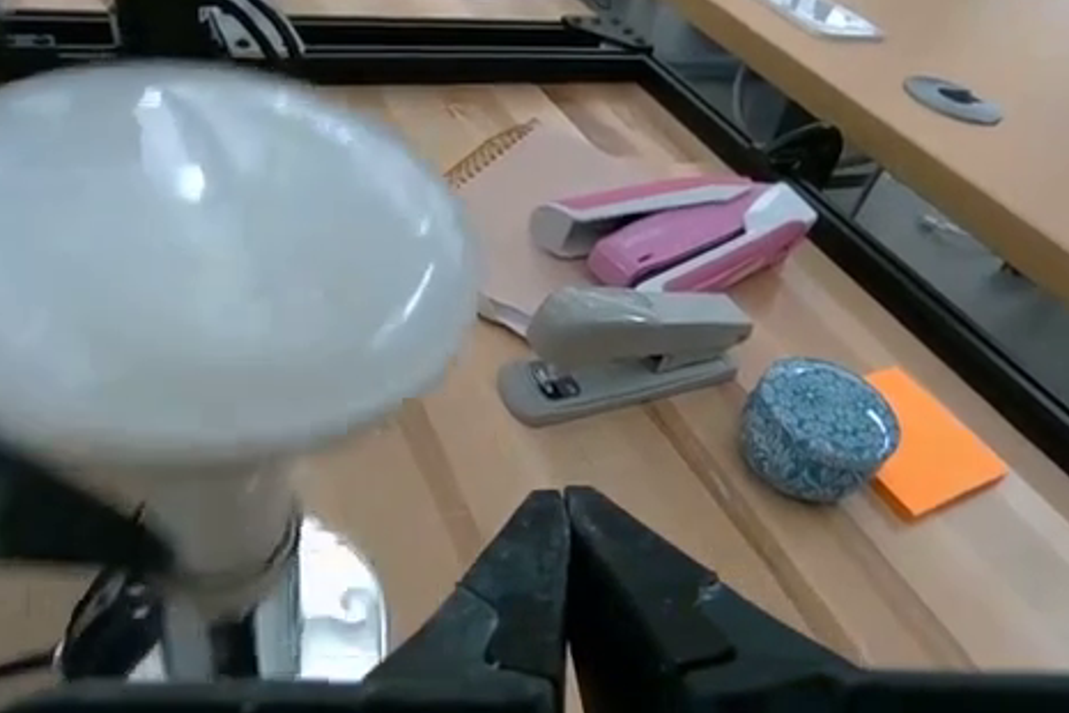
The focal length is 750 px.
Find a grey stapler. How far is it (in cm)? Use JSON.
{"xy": [628, 346], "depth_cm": 32.5}
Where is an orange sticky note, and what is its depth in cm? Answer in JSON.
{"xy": [941, 465], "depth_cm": 34.9}
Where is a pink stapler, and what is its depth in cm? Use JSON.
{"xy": [670, 235], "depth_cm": 39.6}
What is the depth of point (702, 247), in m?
0.401
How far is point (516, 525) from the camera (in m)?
0.092
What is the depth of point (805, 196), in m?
0.491
